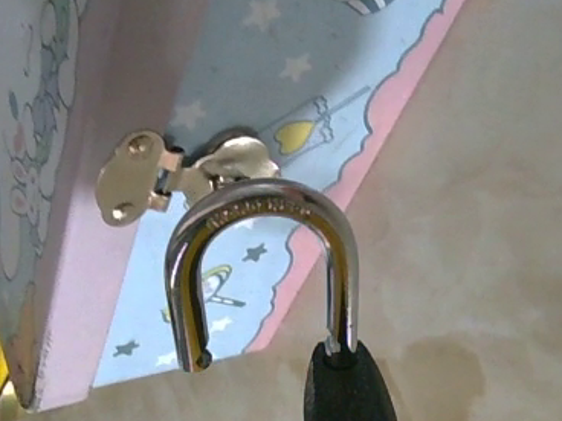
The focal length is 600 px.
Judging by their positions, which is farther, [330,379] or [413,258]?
[413,258]

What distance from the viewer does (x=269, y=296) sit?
0.18 metres

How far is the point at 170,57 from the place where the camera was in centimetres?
10.6

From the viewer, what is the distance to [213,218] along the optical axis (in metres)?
0.08

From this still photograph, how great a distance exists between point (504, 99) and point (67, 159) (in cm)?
8.7

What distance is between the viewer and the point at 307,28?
117 millimetres

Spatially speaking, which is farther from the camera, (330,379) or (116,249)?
(116,249)

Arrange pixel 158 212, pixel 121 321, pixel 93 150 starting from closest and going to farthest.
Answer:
pixel 93 150
pixel 158 212
pixel 121 321

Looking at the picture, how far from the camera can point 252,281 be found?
169mm

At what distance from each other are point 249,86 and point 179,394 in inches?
7.00

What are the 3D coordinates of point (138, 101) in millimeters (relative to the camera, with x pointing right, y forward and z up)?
(-24, 109, 19)

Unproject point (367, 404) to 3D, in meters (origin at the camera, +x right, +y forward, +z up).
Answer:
(0.012, 0.084, -0.028)

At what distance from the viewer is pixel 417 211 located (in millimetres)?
144

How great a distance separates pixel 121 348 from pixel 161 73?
84mm

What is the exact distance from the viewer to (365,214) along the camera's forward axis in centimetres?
15.9

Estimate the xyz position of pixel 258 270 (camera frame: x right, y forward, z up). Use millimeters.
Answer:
(-6, 167, -17)

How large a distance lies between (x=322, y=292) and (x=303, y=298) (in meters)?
0.01

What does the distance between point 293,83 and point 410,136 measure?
36 millimetres

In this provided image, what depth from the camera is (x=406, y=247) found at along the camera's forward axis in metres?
0.15

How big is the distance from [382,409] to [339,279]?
2.0cm

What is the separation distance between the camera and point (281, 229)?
0.16m

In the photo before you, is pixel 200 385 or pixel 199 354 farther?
pixel 200 385

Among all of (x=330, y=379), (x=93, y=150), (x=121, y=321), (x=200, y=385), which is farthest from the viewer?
(x=200, y=385)
